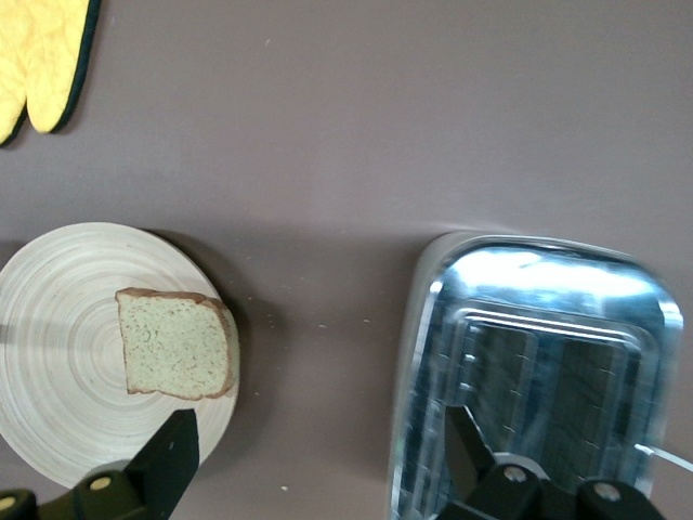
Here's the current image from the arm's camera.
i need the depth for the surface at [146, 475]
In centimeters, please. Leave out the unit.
11.3
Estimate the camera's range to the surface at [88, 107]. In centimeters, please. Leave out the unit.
47.0
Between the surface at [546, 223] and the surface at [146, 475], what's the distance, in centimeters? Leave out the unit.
41.1
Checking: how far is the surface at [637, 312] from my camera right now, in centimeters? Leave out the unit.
24.6
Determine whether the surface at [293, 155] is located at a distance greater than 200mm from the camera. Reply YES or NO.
YES
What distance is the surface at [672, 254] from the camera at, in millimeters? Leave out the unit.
409
